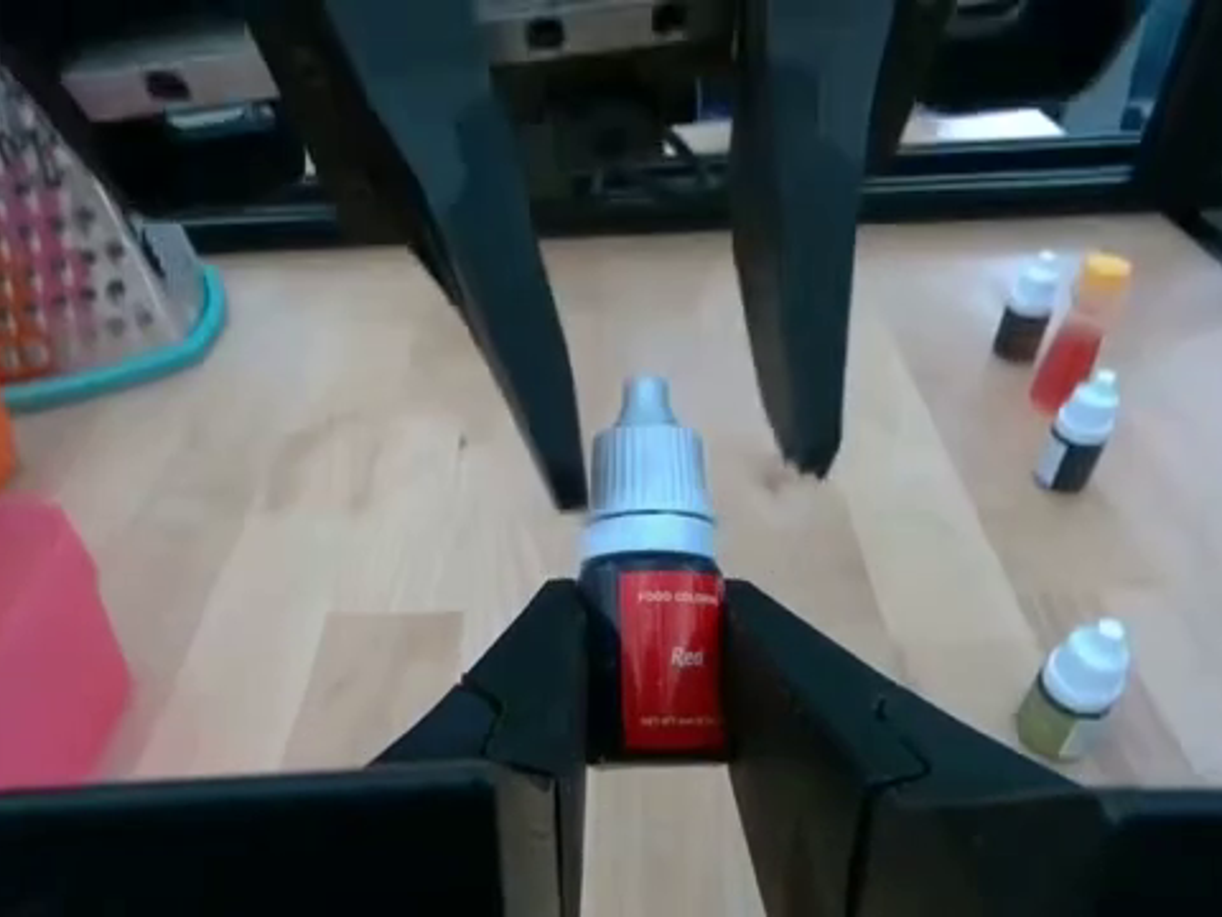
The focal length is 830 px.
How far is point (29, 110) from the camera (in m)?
0.343
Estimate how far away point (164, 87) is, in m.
0.129
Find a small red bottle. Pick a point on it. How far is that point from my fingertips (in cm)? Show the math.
Where the fingertips would meet: at (654, 611), depth ~ 11.0 cm
Small red bottle: at (1083, 322), depth ~ 31.8 cm
Forward = object depth - fingertip depth = 31.8 - 11.0 = 20.8 cm
Right of the fingertips ~ 18.7 cm
Down from the fingertips ~ -7.5 cm
Straight-line distance = sqrt(forward**2 + right**2 + down**2) = sqrt(20.8**2 + 18.7**2 + (-7.5)**2) = 29.0 cm
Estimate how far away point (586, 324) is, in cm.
41.6
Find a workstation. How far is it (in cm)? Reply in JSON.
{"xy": [311, 495], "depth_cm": 33.2}
